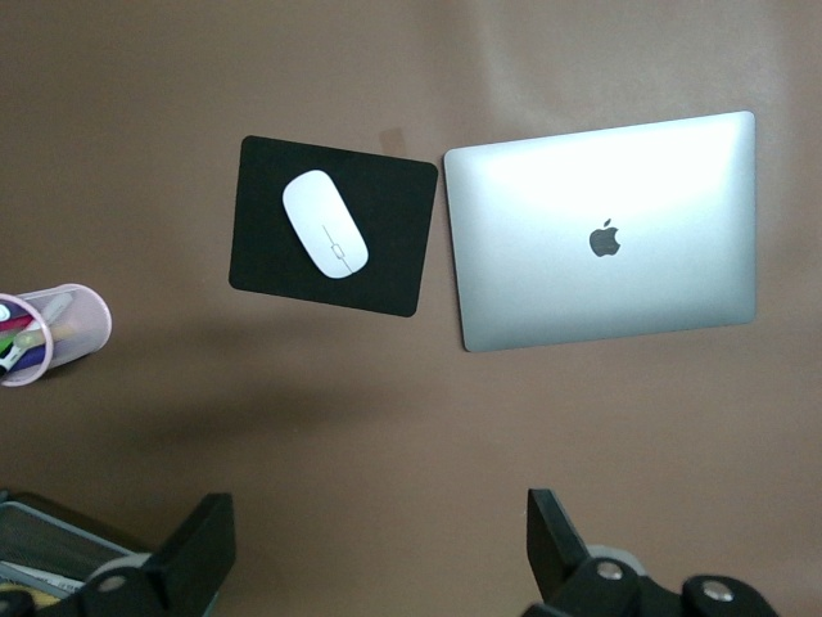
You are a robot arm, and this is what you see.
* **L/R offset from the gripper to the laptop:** 21.0 centimetres right.
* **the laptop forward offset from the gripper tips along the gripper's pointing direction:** 35.1 centimetres.
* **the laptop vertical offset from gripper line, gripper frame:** 11.5 centimetres up.
